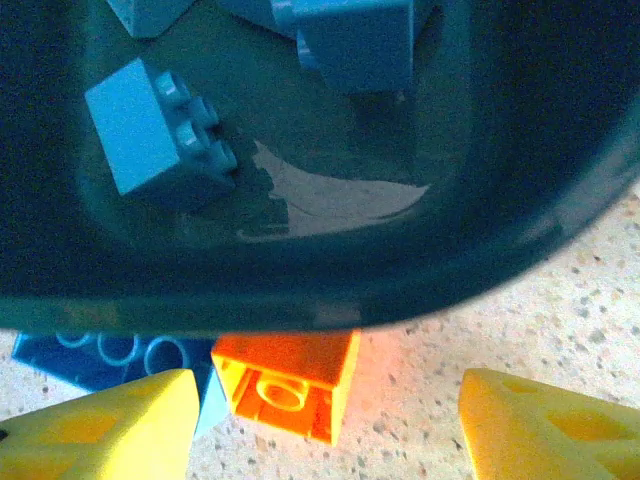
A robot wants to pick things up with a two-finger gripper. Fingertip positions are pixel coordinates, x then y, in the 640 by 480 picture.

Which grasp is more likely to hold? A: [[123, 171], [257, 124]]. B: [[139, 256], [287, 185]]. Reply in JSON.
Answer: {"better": "A", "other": "blocked"}

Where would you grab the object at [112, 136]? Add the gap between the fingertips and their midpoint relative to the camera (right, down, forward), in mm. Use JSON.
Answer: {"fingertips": [[111, 209], [266, 79]], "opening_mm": 64, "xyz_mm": [-42, -30, 120]}

